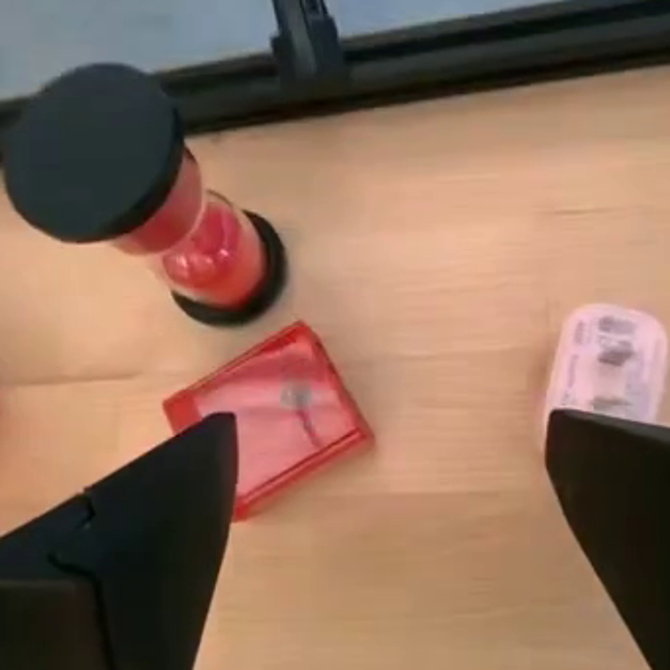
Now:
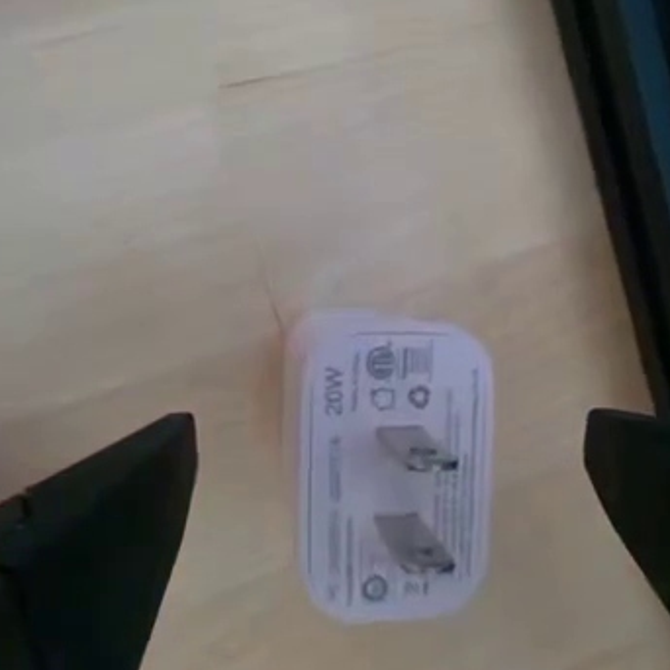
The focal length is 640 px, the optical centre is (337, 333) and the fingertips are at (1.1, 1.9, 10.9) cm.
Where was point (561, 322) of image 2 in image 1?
out of view
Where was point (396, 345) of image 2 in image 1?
[615, 317]
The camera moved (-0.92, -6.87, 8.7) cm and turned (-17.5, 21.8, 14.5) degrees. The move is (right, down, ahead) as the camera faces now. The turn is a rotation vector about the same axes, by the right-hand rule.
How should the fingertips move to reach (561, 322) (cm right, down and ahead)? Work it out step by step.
In image 1: out of view, so can't triangulate
Estimated depth ~ 13.4 cm
Right of the camera = (x - centre x) * depth / focal length = (561 - 337) * 13.4 / 640 = 4.7 cm
Down from the camera = (y - centre y) * depth / focal length = (322 - 333) * 13.4 / 640 = -0.2 cm
From the fingertips = (right, down, depth) - fingertips = (4.7, -0.2, 13.4) - (1.1, 1.9, 10.9) = (3.6, -2.1, 2.5) cm
Between the fingers? no
